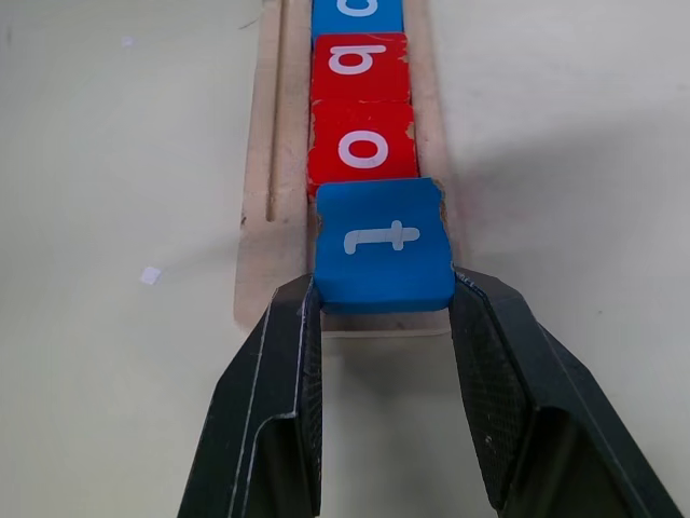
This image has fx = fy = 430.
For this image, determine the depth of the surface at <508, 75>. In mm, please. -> 146 mm
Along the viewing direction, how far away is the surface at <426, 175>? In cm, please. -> 12.6 cm
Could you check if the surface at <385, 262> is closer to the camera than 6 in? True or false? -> true
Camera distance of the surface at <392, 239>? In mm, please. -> 97 mm
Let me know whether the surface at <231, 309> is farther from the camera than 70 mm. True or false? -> true
